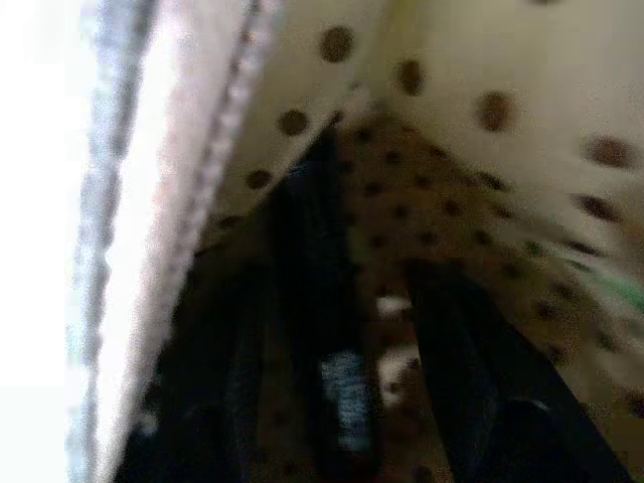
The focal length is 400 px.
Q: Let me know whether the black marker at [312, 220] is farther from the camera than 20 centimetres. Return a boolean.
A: False
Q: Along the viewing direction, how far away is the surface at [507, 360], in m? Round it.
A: 0.07 metres.
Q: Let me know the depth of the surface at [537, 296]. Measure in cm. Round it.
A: 9 centimetres.
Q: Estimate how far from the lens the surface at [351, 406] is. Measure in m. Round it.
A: 0.09 metres.
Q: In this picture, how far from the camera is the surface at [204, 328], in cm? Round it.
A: 7 centimetres.
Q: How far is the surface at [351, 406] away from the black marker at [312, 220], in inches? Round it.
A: 2 inches.
